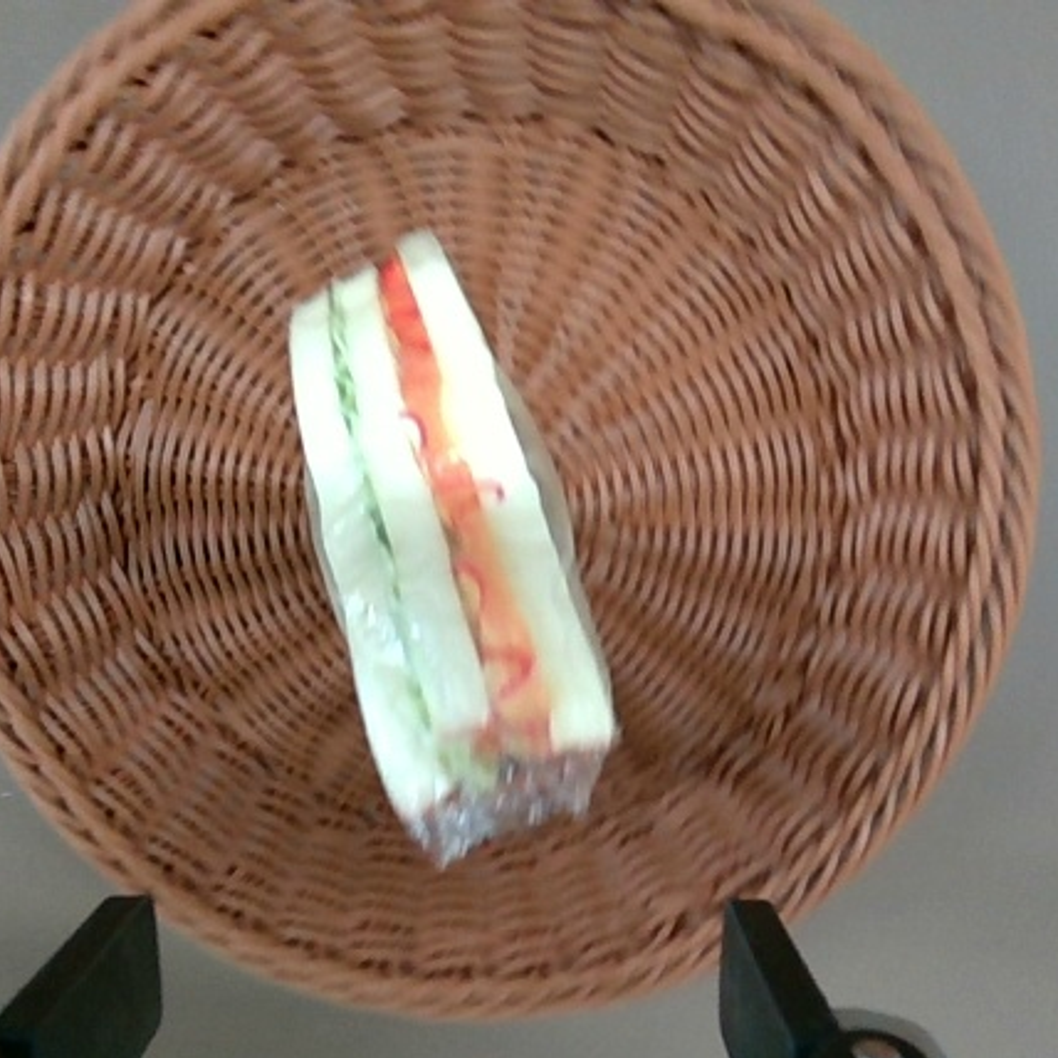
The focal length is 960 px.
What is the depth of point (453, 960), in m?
0.286
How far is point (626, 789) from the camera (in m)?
0.309
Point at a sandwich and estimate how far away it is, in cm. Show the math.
Position in the image: (438, 582)
Edge pixels: (371, 268), (522, 826)
Size in the image = √((522 - 371)² + (826 - 268)²) = 578 px
True size ≈ 12.4 cm
Depth = focal length × true size / size in the image = 960 × 12.4 / 578 = 20.6 cm
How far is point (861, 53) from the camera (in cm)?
22.0
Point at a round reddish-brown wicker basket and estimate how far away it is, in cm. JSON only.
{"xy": [784, 446], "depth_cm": 28.2}
